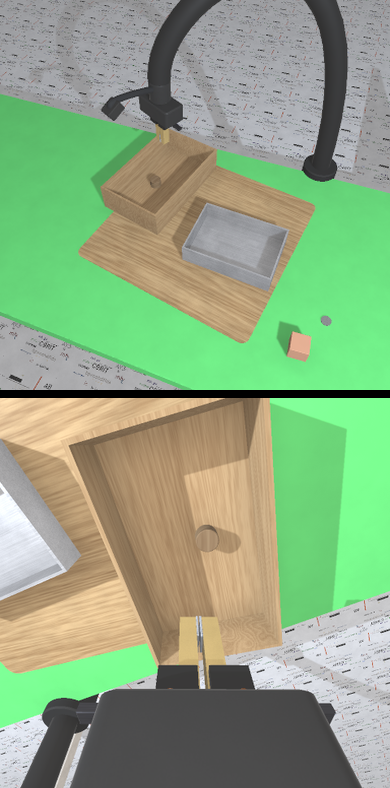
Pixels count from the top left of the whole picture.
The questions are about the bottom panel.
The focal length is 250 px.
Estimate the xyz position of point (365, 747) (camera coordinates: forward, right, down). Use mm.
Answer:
(1850, 1229, 1116)

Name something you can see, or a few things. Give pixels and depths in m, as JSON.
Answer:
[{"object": "cylinder", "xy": [206, 538], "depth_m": 0.292}, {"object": "bin", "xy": [178, 497], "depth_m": 0.288}]

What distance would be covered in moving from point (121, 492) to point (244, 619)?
239mm

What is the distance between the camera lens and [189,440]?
0.26m

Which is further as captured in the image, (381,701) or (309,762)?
(381,701)

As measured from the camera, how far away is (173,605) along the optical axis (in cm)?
36.6

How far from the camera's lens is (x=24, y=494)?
0.842 ft

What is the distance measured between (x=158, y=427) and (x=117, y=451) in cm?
4.9

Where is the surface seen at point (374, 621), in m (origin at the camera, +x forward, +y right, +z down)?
(1.241, 0.862, 0.135)

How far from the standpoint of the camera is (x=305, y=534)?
32.4 centimetres

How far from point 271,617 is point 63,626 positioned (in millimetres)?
310

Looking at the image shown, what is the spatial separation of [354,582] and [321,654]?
1130 millimetres

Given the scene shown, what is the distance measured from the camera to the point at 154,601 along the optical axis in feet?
1.18

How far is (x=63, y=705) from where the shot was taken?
17.89 inches

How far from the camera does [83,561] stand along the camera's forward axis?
326mm

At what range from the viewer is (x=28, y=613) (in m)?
0.36

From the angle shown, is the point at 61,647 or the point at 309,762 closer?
the point at 309,762
